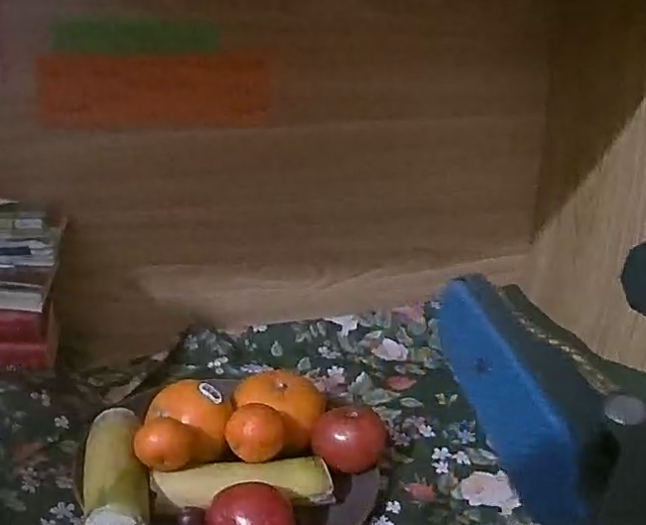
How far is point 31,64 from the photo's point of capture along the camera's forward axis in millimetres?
452

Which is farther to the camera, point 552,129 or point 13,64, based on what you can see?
point 552,129

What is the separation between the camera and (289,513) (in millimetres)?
318

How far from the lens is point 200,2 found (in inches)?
18.83

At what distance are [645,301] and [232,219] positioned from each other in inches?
18.30

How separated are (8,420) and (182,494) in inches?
6.06

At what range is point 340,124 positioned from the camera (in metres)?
0.564

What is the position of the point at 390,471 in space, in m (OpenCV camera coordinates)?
(0.052, 0.151, 0.420)

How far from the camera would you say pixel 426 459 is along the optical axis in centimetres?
43.5

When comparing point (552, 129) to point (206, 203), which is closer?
point (206, 203)

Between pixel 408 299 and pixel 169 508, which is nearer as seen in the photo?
pixel 169 508

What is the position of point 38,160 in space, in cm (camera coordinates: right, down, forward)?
(-24.8, -8.3, 48.7)

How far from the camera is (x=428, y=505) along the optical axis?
0.388 m

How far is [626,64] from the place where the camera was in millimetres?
504

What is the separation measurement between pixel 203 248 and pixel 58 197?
14.4cm

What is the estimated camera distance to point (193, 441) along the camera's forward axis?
355mm

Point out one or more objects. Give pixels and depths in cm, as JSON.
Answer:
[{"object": "plate", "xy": [355, 522], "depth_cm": 34.7}]

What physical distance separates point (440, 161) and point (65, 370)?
40.9 cm
